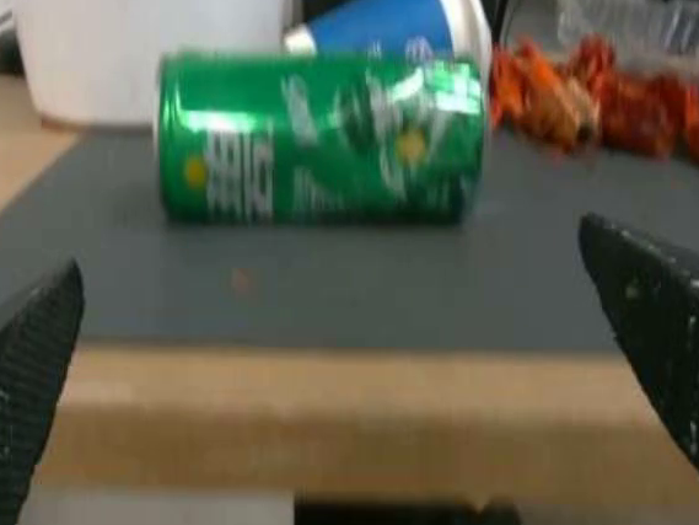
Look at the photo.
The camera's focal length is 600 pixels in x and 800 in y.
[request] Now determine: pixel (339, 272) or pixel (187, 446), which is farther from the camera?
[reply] Pixel (339, 272)
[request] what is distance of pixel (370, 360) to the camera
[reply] 20.6 centimeters
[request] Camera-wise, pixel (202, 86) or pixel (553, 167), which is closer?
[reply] Pixel (202, 86)
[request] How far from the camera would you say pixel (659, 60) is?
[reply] 44.3 centimeters
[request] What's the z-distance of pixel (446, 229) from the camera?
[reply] 28.7 centimeters
